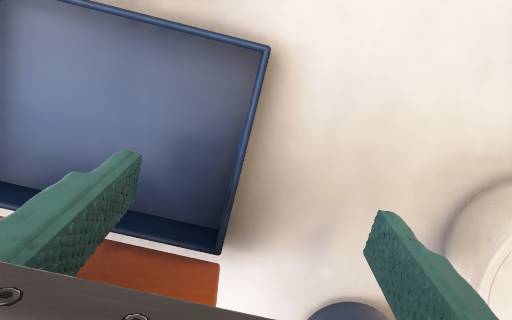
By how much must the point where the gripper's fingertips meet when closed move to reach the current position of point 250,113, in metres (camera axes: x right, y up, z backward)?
(-0.003, 0.045, -0.020)

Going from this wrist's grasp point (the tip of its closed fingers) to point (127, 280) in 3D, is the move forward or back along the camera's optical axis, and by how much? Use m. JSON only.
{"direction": "back", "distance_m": 0.024}

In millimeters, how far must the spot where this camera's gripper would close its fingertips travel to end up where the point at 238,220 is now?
72

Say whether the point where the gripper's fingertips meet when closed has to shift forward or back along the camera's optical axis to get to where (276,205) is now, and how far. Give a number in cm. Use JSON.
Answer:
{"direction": "forward", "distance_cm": 6.6}

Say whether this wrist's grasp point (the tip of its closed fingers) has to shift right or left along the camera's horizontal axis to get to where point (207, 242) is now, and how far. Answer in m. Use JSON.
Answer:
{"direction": "left", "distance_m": 0.029}

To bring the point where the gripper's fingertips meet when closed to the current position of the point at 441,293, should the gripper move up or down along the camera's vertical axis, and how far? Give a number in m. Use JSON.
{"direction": "down", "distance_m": 0.020}

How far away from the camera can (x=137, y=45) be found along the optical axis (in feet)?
0.72

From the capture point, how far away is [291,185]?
246 millimetres

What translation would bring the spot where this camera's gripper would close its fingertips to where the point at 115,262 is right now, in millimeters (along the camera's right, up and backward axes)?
(-64, -25, 4)

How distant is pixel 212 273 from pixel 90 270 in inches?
2.36

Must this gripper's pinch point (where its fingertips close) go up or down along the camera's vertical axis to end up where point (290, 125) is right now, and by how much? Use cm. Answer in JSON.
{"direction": "up", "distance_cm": 4.2}

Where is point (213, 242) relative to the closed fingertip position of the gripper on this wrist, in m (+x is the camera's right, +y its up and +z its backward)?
(-0.025, -0.028, -0.049)

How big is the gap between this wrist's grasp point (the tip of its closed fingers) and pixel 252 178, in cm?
6.2

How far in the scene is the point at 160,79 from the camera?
0.23 m

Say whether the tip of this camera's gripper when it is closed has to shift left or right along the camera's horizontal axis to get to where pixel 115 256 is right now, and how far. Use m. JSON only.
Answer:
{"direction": "left", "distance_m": 0.067}

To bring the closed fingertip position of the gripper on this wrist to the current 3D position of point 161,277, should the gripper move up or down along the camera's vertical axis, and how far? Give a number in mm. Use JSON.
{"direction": "down", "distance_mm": 31}

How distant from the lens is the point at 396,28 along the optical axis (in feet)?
0.72

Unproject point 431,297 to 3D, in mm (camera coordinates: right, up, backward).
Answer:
(56, -44, -125)

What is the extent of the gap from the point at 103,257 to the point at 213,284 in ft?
0.17

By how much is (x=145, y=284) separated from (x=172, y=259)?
1.84 inches
